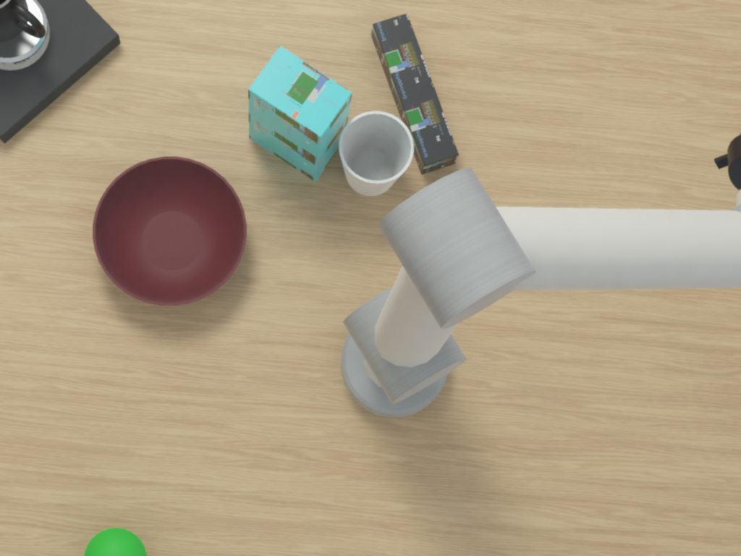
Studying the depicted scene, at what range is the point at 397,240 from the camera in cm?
145.3

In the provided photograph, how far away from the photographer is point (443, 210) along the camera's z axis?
56.39 inches

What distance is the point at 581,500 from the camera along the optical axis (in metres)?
2.01

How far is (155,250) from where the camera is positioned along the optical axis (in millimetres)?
2033

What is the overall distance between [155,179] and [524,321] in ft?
1.44

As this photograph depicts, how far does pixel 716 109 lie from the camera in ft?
6.92

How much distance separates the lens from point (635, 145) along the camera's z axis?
2.10 metres

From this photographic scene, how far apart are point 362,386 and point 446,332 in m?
0.34

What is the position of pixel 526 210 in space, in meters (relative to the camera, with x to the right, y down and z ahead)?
(0.127, -0.055, 1.489)

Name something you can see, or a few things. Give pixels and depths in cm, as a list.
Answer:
- mug (18, 20): 197.6 cm

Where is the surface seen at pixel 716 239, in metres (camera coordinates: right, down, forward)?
(0.295, -0.033, 1.562)

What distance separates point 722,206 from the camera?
2087 millimetres

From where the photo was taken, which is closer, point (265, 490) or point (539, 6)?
point (265, 490)

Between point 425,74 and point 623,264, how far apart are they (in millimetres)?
601

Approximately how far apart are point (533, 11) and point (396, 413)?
503 mm

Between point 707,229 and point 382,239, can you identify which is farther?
point 382,239

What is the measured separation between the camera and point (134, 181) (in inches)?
79.44
